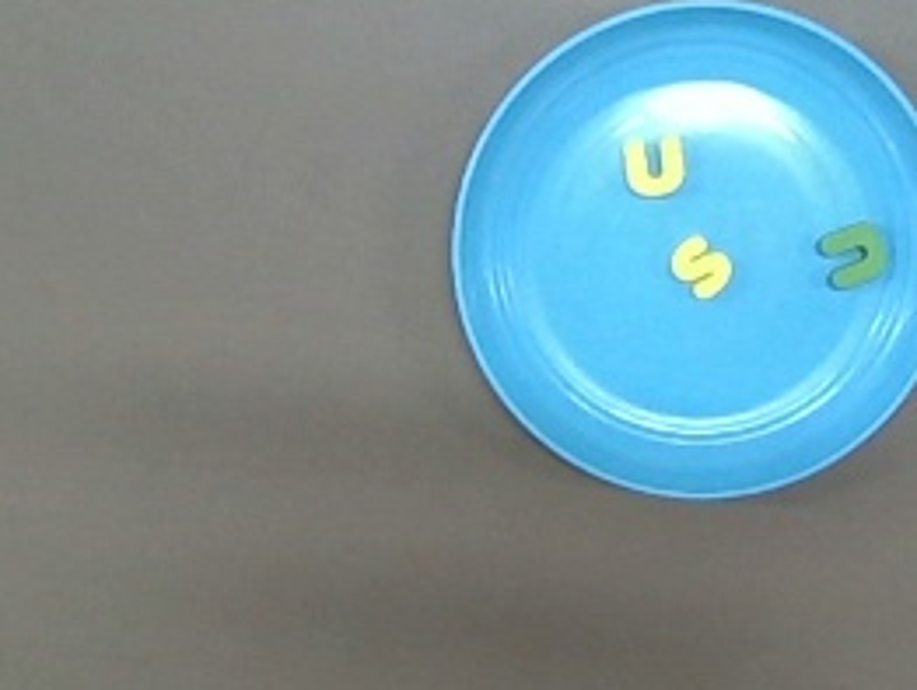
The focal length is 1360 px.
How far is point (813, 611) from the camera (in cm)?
58.0
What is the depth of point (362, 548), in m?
0.58
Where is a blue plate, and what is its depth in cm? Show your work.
Position in the image: (708, 239)
Edge pixels: (703, 1), (703, 495)
Span in pixels = 495 - 1 = 494 px
Actual span: about 19.6 cm
Depth = focal length * actual span / span in pixels = 1360 * 19.6 / 494 = 54.0 cm
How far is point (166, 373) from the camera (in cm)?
57.6
